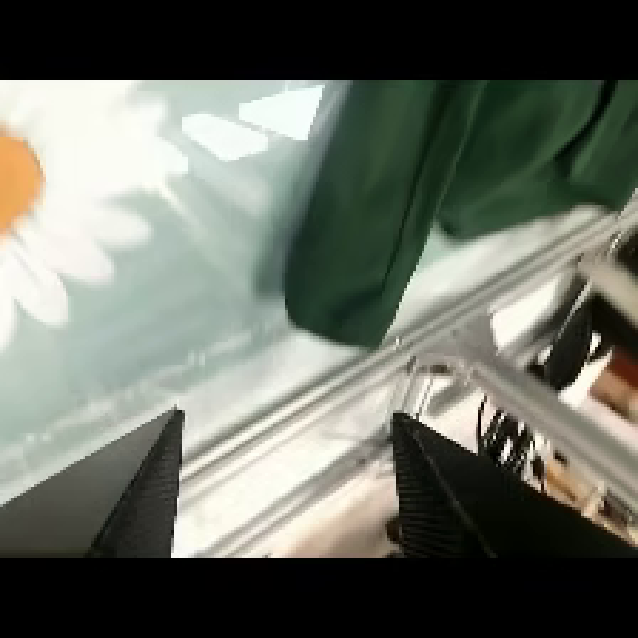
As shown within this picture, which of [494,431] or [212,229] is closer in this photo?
[212,229]

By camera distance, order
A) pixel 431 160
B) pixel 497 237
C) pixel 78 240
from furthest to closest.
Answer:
1. pixel 497 237
2. pixel 431 160
3. pixel 78 240

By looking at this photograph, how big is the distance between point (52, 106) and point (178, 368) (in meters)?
0.129

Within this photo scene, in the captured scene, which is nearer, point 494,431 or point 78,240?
point 78,240

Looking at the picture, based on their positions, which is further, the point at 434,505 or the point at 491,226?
the point at 491,226

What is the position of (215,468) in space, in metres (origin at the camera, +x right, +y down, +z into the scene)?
(-0.042, 0.071, 0.352)

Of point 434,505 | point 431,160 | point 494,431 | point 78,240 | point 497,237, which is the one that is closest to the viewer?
point 434,505

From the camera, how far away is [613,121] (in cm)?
40.6

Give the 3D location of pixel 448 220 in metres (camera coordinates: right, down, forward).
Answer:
(0.080, -0.058, 0.362)

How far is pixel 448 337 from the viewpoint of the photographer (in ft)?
1.430

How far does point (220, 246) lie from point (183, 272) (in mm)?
17

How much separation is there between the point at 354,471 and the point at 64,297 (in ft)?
1.106

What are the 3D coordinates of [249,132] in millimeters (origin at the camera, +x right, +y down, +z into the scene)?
(-16, -67, 230)

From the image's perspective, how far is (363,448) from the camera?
0.492m

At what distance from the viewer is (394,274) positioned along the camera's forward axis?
31.4cm

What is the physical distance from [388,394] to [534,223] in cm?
15.0

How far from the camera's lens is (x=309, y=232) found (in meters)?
0.282

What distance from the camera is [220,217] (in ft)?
0.807

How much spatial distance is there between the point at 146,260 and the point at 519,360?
0.459 meters

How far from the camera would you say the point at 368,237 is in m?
0.294

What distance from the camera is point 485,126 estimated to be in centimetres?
32.4

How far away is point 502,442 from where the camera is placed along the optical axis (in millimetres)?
680

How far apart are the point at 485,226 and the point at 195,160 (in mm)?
222
